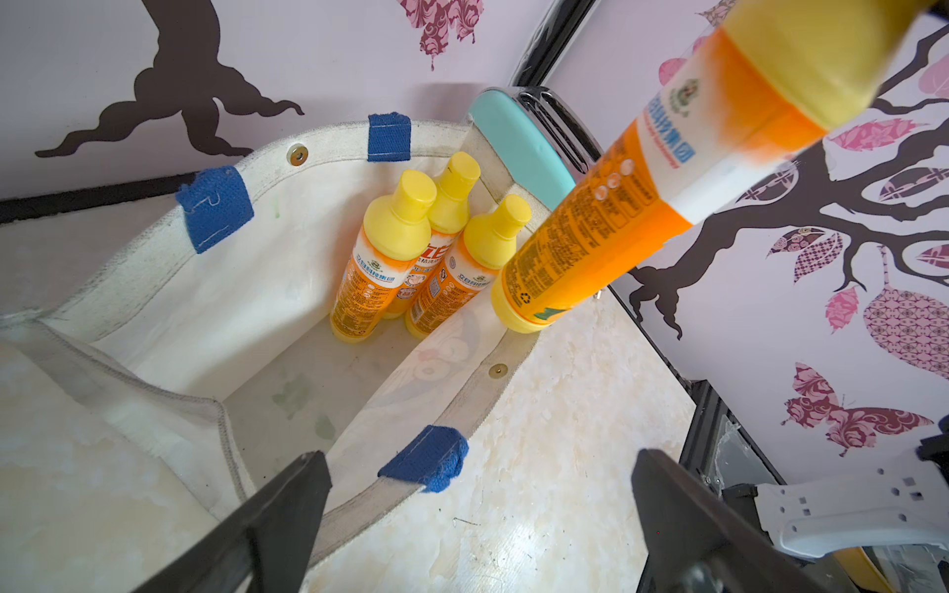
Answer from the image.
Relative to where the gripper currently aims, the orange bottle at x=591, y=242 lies 5.7 centimeters to the right and 3.1 centimeters up.
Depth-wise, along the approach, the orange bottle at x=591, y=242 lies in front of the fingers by 9.5 centimeters.
